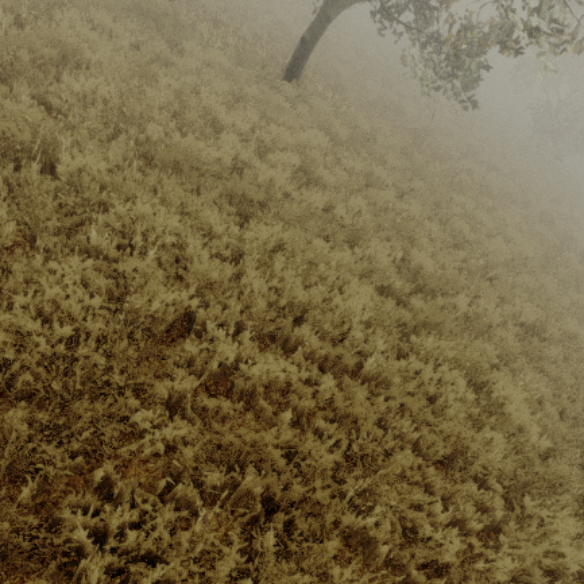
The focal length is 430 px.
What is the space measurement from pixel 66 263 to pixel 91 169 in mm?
1433

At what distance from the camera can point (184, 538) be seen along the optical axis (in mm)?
2543

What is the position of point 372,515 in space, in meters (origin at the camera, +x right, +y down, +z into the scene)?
(0.69, 1.91, 3.45)

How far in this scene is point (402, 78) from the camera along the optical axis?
26640 millimetres

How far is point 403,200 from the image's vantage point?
1039 centimetres

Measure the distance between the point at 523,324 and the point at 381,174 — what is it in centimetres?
482

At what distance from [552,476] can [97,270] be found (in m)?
5.33

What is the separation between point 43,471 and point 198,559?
47.6 inches

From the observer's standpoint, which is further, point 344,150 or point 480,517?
point 344,150

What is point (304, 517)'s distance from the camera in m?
3.18

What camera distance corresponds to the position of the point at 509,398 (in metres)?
5.48

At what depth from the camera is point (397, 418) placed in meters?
4.44

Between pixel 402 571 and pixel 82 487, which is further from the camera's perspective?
pixel 402 571

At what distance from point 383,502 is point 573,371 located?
18.3ft

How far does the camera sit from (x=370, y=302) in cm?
574

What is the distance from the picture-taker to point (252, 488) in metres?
3.16

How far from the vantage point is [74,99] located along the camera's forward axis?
6332 millimetres

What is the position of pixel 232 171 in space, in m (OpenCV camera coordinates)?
(-0.97, -1.96, 7.53)

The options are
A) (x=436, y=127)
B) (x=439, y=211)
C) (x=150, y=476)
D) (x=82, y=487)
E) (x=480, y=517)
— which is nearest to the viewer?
(x=82, y=487)

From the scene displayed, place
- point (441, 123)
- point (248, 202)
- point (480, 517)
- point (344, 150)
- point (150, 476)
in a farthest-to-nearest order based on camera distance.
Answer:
point (441, 123), point (344, 150), point (248, 202), point (480, 517), point (150, 476)

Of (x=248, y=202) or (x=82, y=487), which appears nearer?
(x=82, y=487)

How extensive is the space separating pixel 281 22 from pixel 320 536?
67.3 feet
